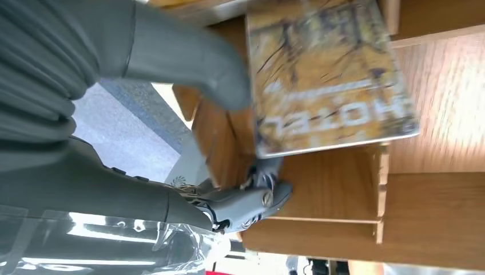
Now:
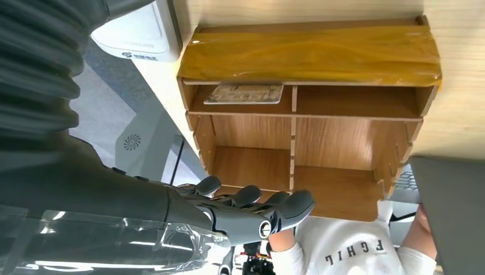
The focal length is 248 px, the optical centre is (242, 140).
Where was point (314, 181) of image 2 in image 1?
[427, 216]
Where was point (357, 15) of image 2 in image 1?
out of view
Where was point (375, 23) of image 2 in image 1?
out of view
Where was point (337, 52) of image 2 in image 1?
out of view
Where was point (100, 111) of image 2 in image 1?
[149, 157]
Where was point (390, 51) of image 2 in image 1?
out of view
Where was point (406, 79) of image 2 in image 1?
out of view
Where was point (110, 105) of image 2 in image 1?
[157, 151]
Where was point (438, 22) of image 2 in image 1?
out of view
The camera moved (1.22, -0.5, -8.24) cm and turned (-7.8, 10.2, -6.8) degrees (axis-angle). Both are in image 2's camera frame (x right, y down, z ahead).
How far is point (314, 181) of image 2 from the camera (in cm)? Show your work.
Match in image 1: (427, 216)
Lens distortion: small
With the camera's turn undone = (427, 216) rotated by (7.8, -10.2, 6.8) degrees = (354, 191)
Disparity in x = 354 - 314 = 40 px
Pixels from centre = 354 - 242 = 112 px
Depth = (focal length × move right - pixels from centre × move ahead) / disparity = (248 × 1.22 - 112 × (-8.24)) / 40 = (302.56 - (-922.88)) / 40 = 1225.44 / 40 = 30.6 cm
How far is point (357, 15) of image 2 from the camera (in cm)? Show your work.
Match in image 1: out of view, so can't triangulate
Depth by eye ≈ 20.9 cm
